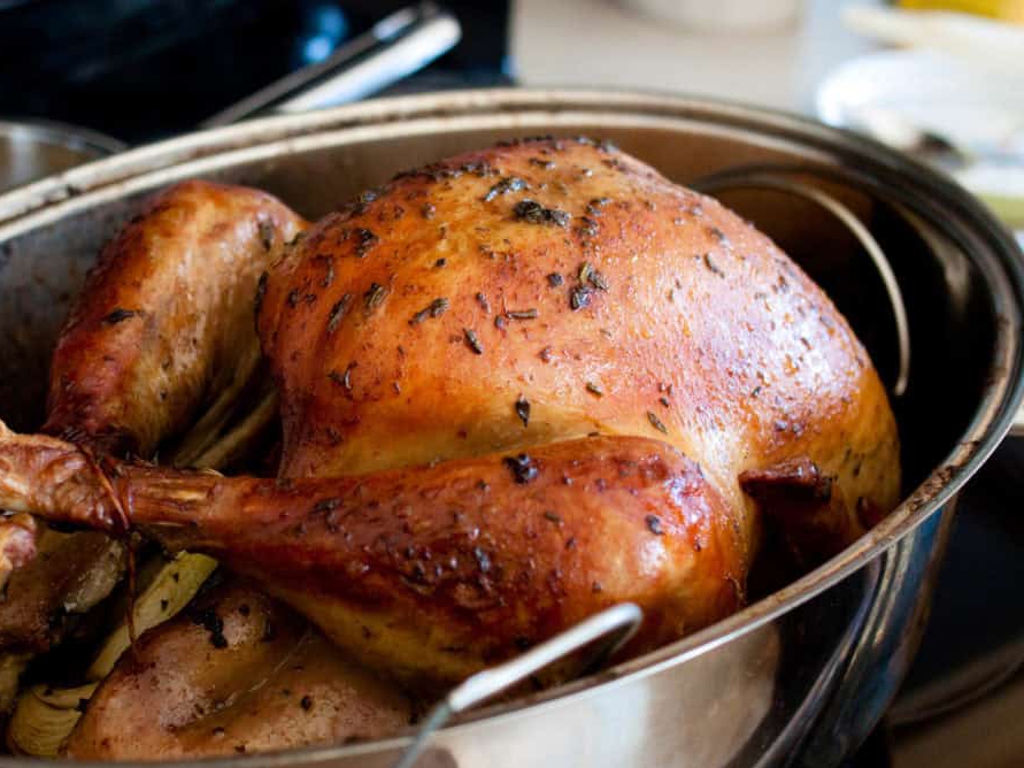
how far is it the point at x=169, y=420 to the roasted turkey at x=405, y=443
about 4.5 inches
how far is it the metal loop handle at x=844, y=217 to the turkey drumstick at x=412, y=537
about 11.0 inches
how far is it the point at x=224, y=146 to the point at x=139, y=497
about 9.8 inches
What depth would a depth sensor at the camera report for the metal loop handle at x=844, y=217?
about 29.1 inches
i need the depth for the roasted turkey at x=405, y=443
about 22.5 inches
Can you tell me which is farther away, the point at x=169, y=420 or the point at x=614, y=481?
the point at x=169, y=420
